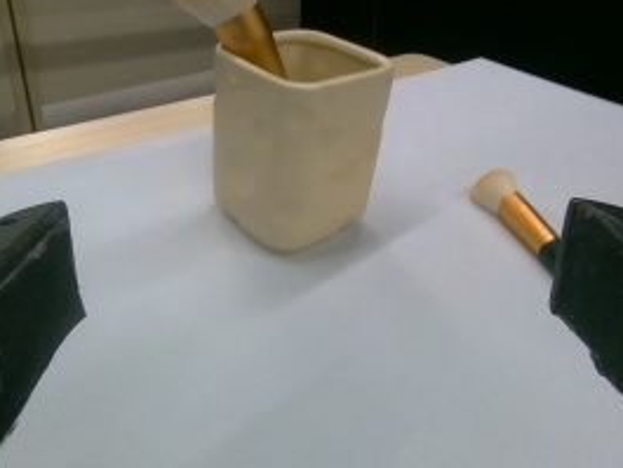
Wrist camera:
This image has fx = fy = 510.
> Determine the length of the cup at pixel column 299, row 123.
Maybe 13.6 cm.
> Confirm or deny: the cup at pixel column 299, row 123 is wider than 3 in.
Yes
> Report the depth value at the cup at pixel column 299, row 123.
Roughly 25.3 cm from the viewpoint.
